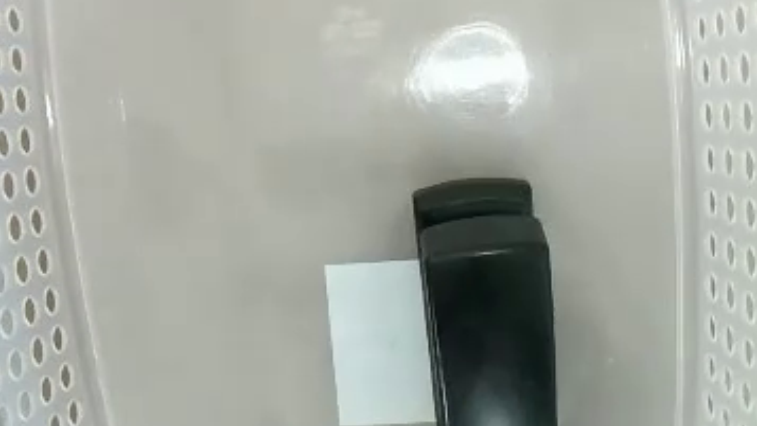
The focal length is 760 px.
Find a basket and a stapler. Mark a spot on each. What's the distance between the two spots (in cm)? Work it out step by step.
Basket: at (751, 206), depth ≈ 18.2 cm
Stapler: at (486, 420), depth ≈ 18.4 cm
Offset across the image ≈ 8.8 cm
Depth offset = 18.4 - 18.2 = 0.2 cm
Straight-line distance = sqrt(offset across the image^2 + depth offset^2) = sqrt(8.8^2 + 0.2^2) = 8.8 cm
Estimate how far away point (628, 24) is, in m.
0.21
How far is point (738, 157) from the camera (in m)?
0.18
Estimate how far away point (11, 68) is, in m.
0.19
